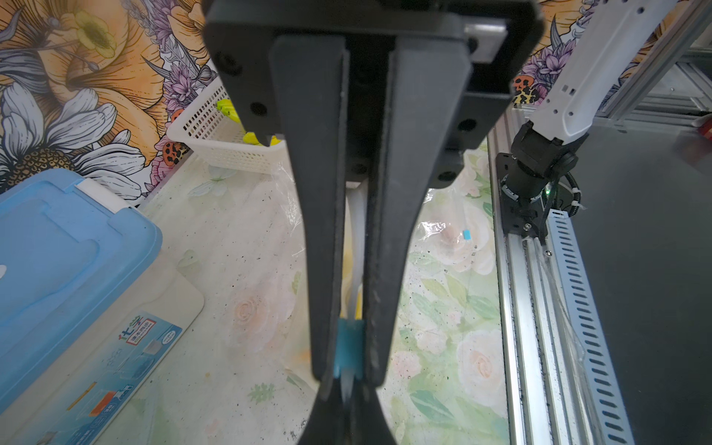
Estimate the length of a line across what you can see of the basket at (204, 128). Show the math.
Real span: about 21.4 cm
Edges: (190, 104), (260, 172)
Span in the image = sqrt((260 - 190)^2 + (172 - 104)^2) = 98 px
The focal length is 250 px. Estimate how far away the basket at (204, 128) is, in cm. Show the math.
Distance = focal length * real span / span in the image = 250 * 21.4 / 98 = 54.6 cm
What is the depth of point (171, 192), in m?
0.556
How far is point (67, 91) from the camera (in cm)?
42.0
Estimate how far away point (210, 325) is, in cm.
38.8
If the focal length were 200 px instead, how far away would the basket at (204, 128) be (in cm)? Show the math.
Distance = focal length * real span / span in the image = 200 * 21.4 / 98 = 43.7 cm
